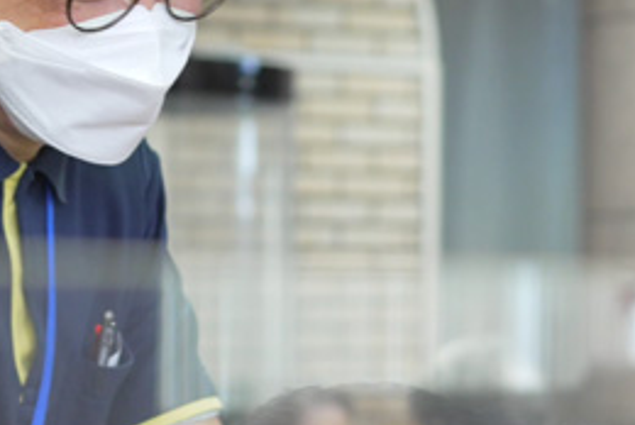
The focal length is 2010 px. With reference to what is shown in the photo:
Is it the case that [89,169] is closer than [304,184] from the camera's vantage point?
Yes

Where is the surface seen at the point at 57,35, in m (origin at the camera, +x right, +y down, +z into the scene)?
(-0.17, -0.12, 1.33)

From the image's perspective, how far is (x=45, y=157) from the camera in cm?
144

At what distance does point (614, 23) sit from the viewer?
5.56 metres

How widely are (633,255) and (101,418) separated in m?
5.20

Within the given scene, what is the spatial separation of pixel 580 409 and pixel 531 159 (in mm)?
3751

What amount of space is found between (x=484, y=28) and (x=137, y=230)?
5.44 meters

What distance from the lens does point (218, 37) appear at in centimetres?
590

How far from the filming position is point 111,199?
59.8 inches

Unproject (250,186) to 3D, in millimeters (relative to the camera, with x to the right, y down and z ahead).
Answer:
(-205, -78, 6134)

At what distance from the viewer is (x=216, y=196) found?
5894mm

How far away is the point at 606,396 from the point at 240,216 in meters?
2.83

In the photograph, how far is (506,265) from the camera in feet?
21.9

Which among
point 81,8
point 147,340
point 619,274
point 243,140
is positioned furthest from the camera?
point 243,140

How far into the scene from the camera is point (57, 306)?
1463 mm

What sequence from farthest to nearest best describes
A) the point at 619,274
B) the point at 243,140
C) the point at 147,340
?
the point at 243,140 > the point at 619,274 > the point at 147,340

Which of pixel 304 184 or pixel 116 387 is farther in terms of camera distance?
pixel 304 184

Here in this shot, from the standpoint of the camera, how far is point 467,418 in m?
2.77

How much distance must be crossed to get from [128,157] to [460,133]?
542 centimetres

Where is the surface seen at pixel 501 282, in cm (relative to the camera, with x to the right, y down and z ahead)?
(53, 20, 583)

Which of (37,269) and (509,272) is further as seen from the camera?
(509,272)

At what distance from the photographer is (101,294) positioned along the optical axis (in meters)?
1.51

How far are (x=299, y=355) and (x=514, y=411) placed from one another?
1.54ft
